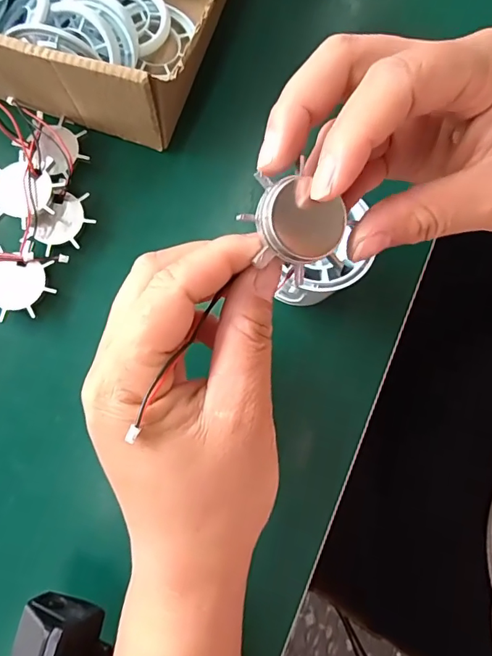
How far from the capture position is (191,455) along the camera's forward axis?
0.157 metres

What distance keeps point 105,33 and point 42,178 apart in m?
0.091

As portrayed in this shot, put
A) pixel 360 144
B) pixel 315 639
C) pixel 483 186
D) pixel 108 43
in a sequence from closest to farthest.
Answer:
pixel 360 144 → pixel 483 186 → pixel 108 43 → pixel 315 639

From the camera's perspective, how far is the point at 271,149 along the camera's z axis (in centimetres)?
16.4

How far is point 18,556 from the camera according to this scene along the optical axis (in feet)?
0.809

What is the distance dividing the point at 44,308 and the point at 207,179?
0.123 metres

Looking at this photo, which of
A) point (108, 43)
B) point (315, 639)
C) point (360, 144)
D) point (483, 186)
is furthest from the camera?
point (315, 639)

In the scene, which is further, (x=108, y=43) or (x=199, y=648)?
(x=108, y=43)

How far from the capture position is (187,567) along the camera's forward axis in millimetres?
163

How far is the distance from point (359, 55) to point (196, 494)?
0.529 feet

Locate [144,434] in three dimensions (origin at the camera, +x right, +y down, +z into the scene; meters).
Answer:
(-0.034, 0.033, 0.153)

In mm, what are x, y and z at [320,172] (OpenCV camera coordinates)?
(24, -54, 158)

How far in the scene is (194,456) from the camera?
157mm

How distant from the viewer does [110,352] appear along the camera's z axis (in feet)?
0.520

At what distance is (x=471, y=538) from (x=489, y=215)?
15.92 inches

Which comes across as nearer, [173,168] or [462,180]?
[462,180]

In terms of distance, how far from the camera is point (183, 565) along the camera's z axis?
163mm

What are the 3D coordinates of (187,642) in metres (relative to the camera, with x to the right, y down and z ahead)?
(-0.021, 0.102, 0.165)

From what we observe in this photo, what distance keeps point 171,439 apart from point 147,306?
0.044 m

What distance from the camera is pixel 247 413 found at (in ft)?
0.530

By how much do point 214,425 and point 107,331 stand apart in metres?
0.054

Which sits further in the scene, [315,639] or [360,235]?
[315,639]

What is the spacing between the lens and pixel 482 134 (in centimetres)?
17.1
